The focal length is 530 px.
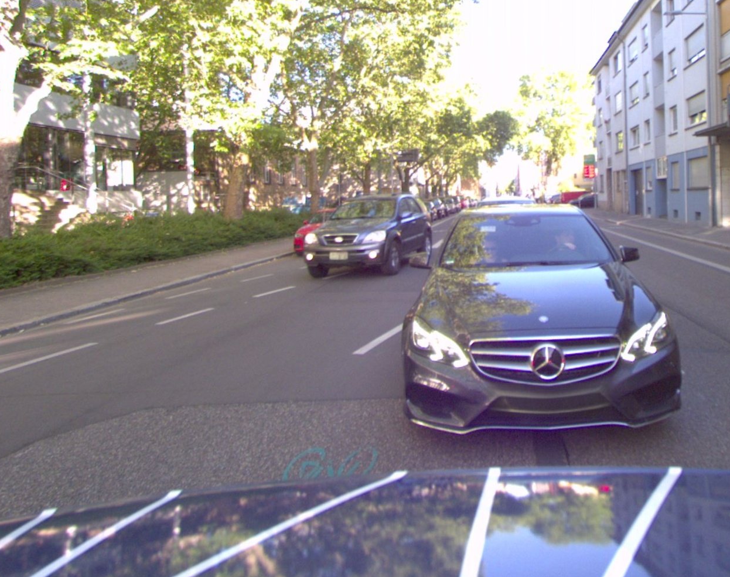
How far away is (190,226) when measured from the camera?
61.0ft

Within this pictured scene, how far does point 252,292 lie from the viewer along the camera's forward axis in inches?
448

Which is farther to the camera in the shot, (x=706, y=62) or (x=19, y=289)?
(x=706, y=62)

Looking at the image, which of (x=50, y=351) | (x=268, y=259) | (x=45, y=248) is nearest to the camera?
(x=50, y=351)

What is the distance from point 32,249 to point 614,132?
36.2 m

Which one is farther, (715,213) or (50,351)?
(715,213)

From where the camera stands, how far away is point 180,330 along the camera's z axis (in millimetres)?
8468

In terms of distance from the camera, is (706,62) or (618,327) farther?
(706,62)

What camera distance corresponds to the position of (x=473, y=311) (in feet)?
11.8

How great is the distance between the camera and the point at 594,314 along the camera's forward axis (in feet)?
11.3

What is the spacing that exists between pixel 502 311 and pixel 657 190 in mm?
28016

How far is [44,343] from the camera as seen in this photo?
8.66 metres

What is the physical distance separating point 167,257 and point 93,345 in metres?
7.93

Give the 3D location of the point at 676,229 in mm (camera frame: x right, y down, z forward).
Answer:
(12687, -2200, 19301)

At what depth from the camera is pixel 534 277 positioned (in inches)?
170

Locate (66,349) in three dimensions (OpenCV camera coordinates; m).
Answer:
(-3.52, 0.66, 8.05)

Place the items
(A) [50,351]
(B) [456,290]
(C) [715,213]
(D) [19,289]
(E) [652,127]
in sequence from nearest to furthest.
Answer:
(B) [456,290]
(A) [50,351]
(D) [19,289]
(C) [715,213]
(E) [652,127]

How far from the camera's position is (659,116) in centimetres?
2561

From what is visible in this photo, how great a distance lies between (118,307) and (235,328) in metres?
3.59

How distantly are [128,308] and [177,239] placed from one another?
5.80 meters

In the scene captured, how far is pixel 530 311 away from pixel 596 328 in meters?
0.46

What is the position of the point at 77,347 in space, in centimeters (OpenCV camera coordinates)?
(-341, 65, 807)

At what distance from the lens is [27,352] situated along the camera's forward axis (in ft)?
26.5
